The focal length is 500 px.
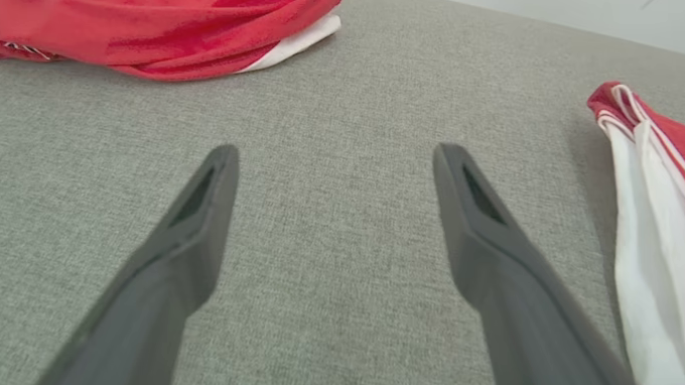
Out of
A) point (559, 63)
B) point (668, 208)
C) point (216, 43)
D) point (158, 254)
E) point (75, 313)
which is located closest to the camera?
point (158, 254)

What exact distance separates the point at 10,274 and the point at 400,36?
0.250m

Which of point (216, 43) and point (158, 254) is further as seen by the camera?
point (216, 43)

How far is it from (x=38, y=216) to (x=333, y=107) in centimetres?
13.7

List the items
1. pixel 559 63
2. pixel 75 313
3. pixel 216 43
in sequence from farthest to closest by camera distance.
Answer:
1. pixel 559 63
2. pixel 216 43
3. pixel 75 313

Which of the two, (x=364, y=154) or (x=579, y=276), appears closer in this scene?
(x=579, y=276)

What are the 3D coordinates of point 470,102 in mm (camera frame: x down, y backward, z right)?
(-49, -267, 69)

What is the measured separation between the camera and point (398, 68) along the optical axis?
11.17 inches

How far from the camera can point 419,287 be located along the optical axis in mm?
188

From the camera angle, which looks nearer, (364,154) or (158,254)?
(158,254)

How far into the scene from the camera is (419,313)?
0.597 feet

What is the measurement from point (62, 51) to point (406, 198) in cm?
17.2

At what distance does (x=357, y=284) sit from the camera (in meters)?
0.185

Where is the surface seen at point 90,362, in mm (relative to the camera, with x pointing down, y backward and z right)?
(21, -63, -31)

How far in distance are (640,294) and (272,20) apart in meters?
0.200

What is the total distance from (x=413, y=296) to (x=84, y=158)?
0.474 feet

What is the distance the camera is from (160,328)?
74 mm

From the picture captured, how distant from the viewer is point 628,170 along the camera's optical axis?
21.1 cm

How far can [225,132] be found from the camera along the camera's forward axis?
0.734ft

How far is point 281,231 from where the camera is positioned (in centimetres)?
19.4

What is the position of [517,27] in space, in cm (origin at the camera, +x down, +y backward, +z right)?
(-12.8, -37.5, 13.6)

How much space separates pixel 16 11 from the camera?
22.2 centimetres
